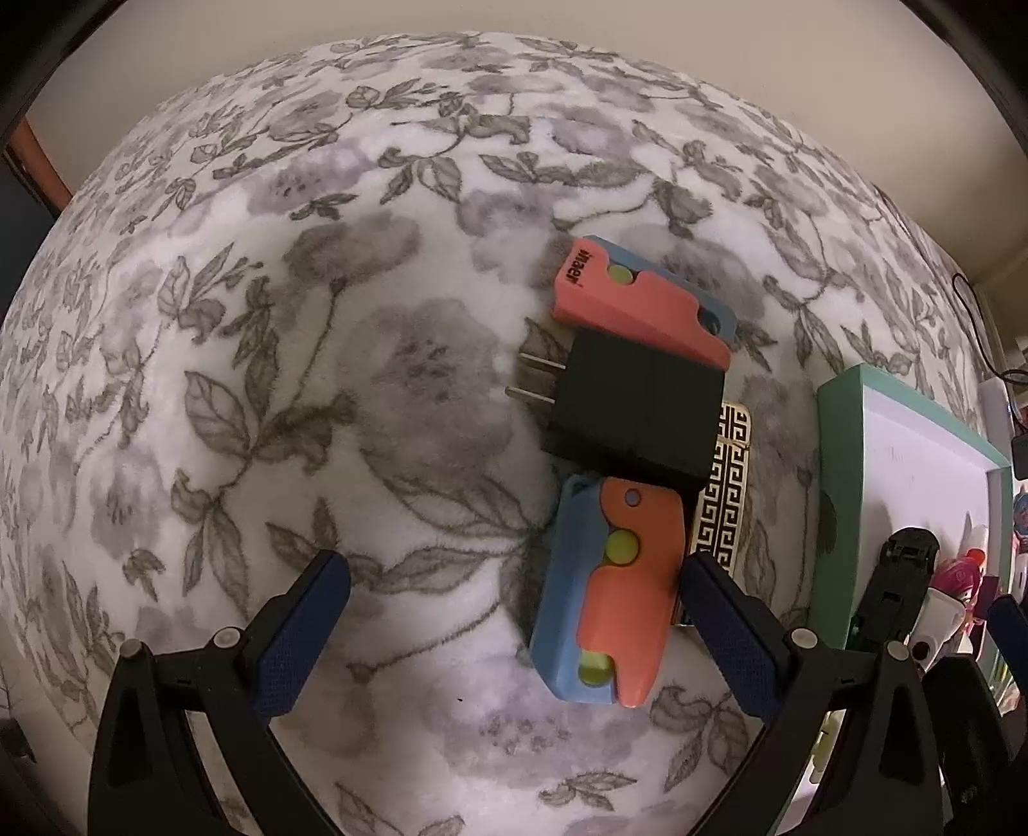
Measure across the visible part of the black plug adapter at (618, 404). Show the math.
True size ≈ 4.2 cm
Edge pixels: (596, 470), (639, 343)
Size in pixels = √((639 - 596)² + (470 - 343)²) = 134 px
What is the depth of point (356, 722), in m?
0.108
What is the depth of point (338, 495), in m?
0.128
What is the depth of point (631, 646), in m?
0.101
